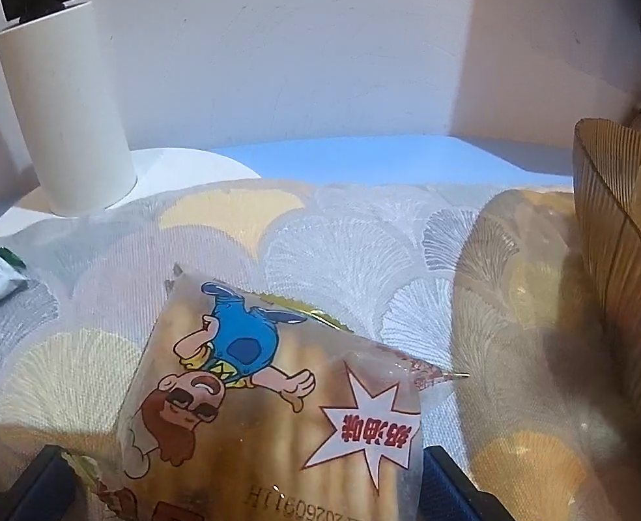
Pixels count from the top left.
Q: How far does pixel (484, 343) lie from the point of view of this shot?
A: The distance from the camera to pixel (484, 343) is 14.0 centimeters.
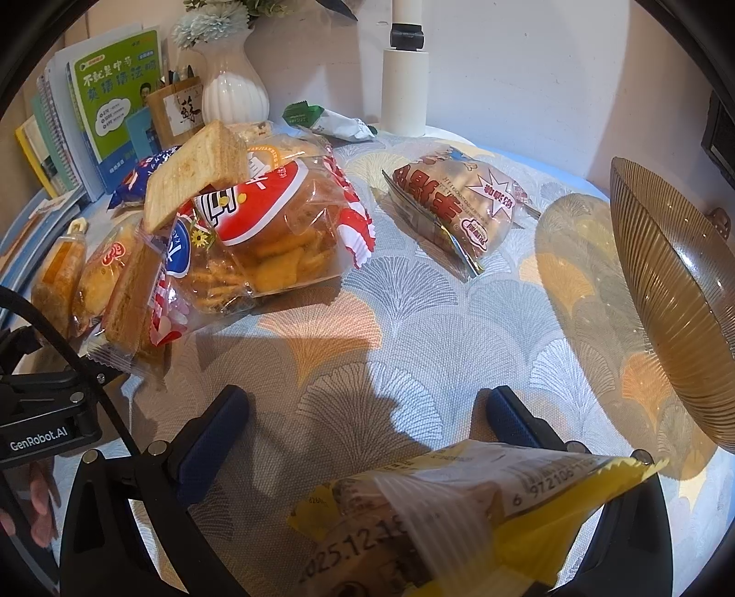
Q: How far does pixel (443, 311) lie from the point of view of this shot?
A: The distance from the camera to pixel (443, 311) is 13.3 centimeters.
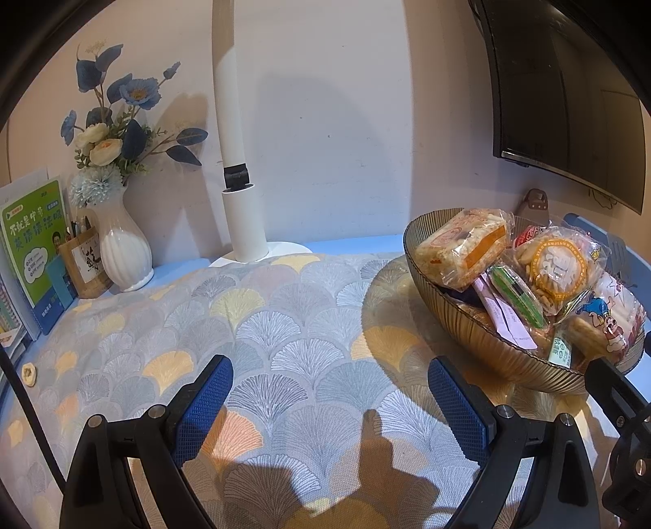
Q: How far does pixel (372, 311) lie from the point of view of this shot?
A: The distance from the camera to pixel (372, 311) is 23.5 centimeters.
